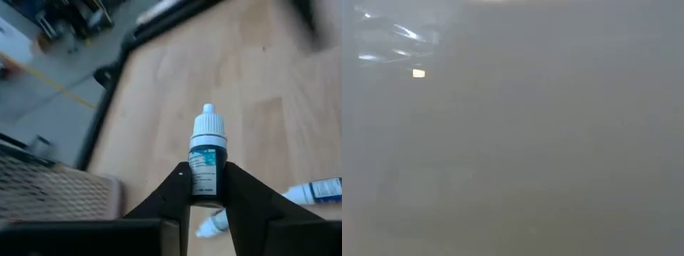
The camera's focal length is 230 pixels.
(1) Between the small dropper bottle at (207, 153) and the point at (142, 223), which is nearer the lens?
A. the point at (142, 223)
B. the small dropper bottle at (207, 153)
Solution: A
(2) which one is more distant the point at (326, 203) or the point at (66, 118)
A. the point at (326, 203)
B. the point at (66, 118)
Solution: B
(3) checking depth order, the point at (203, 124) or the point at (115, 147) nearer the camera?
A. the point at (203, 124)
B. the point at (115, 147)
Solution: A
(4) How far away does the point at (217, 81) sit from the point where this was shot?
A. 0.342 m
B. 1.377 m
C. 0.170 m
D. 0.686 m
Solution: A
(5) Tell me how far it is between the small dropper bottle at (207, 153) and the point at (217, 81).
A. 0.672 m
B. 0.419 m
C. 1.079 m
D. 0.261 m
Solution: D
(6) Does the point at (81, 168) sit beyond the 0.33 m mark from the camera?
A. Yes
B. No
Solution: A
